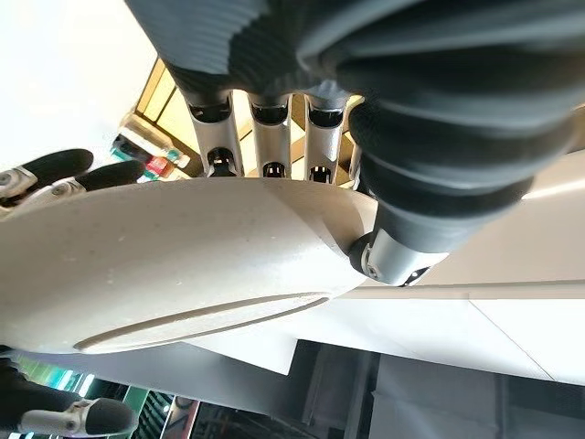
> Point (364, 198) is how far from point (75, 308) in mm? No need to be exact.
109
> Tell me the distance between the camera and point (406, 273). (Unit: mm) No need to be exact.
96
> Determine whether point (405, 254) is located at a distance greater than 200 millimeters from the camera.
No
